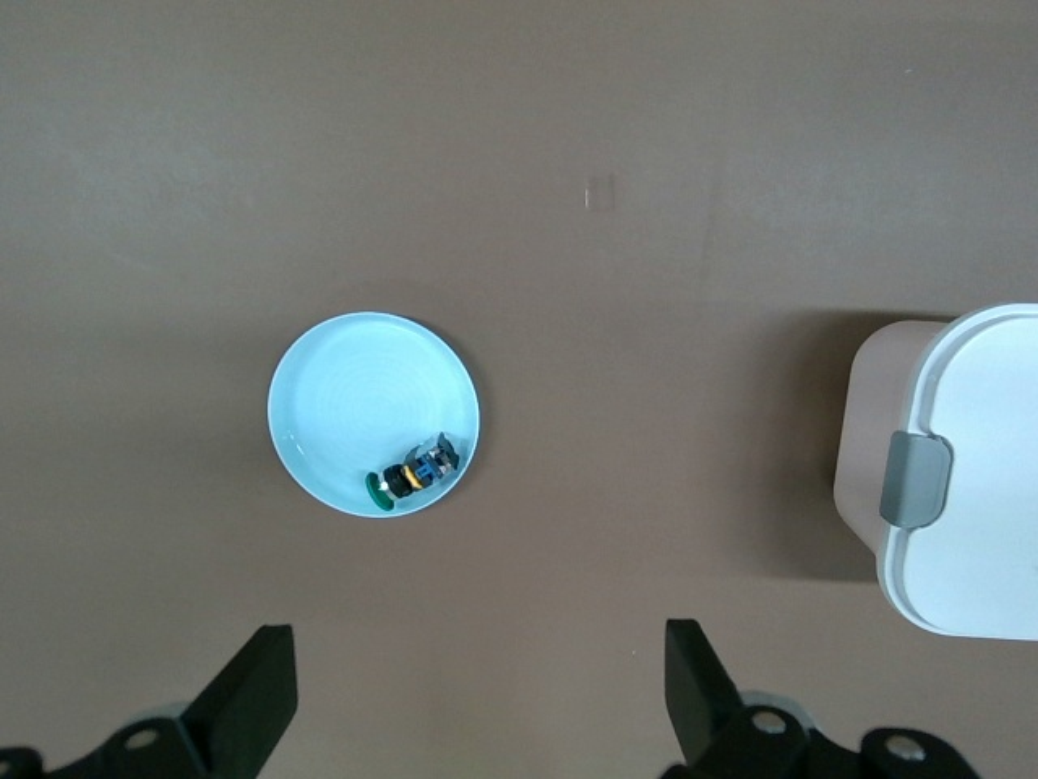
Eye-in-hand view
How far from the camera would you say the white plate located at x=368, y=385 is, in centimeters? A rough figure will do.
56 centimeters.
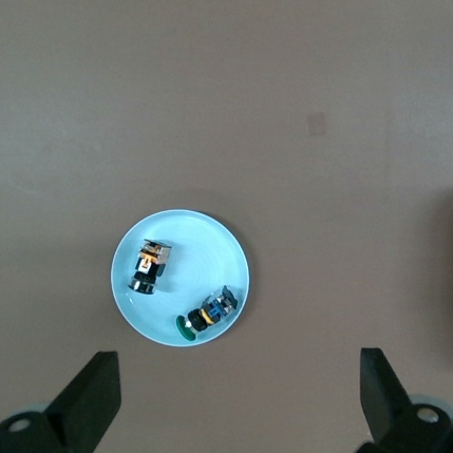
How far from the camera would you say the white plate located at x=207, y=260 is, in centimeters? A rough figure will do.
55 centimeters.
